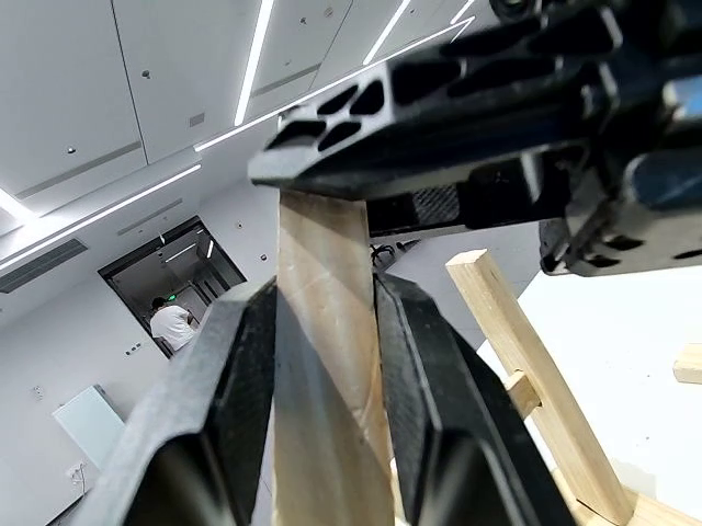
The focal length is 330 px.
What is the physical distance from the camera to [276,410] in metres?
0.086

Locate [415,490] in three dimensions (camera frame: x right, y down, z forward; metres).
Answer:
(0.013, 0.041, 0.064)

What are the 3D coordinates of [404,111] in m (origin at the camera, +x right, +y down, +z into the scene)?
(0.013, -0.037, 0.075)

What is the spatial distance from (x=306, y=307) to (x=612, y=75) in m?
0.083

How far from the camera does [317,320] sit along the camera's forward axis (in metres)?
0.090

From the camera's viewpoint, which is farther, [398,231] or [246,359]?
[398,231]

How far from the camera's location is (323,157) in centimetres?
8.5

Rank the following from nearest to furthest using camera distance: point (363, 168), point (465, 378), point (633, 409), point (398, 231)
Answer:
point (465, 378)
point (363, 168)
point (398, 231)
point (633, 409)

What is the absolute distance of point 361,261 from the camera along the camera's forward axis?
9.5cm

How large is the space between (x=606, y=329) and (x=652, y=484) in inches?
7.49

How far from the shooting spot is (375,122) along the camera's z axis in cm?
7.8

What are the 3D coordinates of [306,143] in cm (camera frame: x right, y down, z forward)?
(-1.1, -3.7, 9.4)

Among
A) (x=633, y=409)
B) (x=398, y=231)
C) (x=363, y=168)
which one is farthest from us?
(x=633, y=409)

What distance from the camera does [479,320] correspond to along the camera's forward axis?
0.755 feet

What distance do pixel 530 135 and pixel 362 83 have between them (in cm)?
4.3

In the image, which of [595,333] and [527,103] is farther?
[595,333]

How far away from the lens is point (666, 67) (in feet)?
0.203

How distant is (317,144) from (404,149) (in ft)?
0.078

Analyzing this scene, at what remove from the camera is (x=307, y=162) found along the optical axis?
0.287ft

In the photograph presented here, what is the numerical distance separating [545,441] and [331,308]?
0.224 metres

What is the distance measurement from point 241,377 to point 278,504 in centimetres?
3.8

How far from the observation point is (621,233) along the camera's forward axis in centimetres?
6.9
